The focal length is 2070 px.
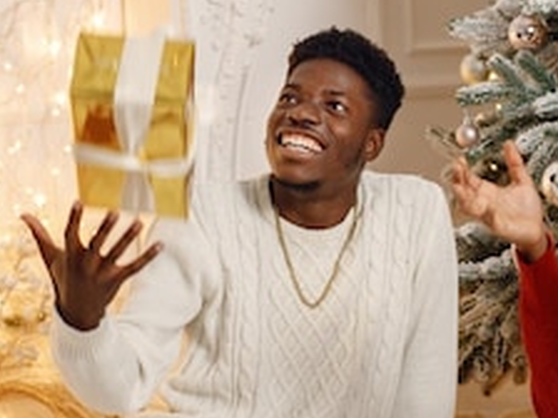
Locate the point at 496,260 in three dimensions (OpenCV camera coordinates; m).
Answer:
(0.35, 0.08, 3.30)

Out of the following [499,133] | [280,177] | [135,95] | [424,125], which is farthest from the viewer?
[424,125]

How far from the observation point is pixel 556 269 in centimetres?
253

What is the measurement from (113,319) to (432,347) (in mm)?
514

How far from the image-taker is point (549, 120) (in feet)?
10.7

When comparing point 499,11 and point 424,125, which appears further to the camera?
point 424,125

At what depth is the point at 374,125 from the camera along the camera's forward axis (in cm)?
281

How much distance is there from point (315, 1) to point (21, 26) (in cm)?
62

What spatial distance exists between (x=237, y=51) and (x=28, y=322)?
0.60 meters

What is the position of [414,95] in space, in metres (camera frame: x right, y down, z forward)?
(0.28, -0.23, 4.20)

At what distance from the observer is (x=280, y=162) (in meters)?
2.76

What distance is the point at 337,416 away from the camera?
2.84 meters

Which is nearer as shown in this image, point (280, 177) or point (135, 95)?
point (135, 95)

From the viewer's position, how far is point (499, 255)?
11.1ft

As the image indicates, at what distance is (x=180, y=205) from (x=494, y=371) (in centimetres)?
117

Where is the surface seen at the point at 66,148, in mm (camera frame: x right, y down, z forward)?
(-387, -111, 3769)

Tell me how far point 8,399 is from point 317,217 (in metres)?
1.06

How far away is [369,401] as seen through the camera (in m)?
2.85

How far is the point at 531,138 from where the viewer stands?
10.5 ft

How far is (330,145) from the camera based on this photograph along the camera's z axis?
9.04 ft

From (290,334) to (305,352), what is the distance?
1.2 inches

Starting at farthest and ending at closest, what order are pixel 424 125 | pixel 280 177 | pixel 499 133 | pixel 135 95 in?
pixel 424 125
pixel 499 133
pixel 280 177
pixel 135 95
